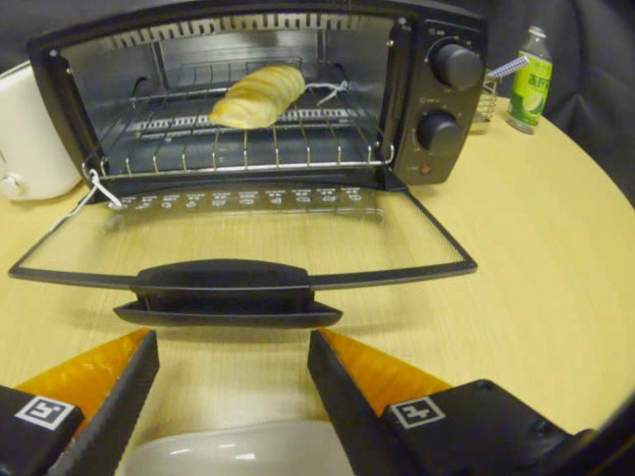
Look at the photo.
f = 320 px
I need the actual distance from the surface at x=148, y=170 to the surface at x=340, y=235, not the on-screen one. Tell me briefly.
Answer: Just about 16.2 centimeters.
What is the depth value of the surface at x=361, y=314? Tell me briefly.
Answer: Close to 19.9 centimeters.
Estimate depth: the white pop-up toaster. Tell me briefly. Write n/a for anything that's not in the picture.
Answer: Depth: 17.1 centimeters.
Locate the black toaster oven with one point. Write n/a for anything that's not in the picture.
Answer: x=445, y=99
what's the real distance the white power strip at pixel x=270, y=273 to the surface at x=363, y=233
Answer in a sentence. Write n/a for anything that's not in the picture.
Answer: n/a
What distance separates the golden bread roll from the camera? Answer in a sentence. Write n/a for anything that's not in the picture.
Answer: The golden bread roll sits about 20.1 centimeters away.
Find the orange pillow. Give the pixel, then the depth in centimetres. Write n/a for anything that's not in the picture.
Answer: n/a
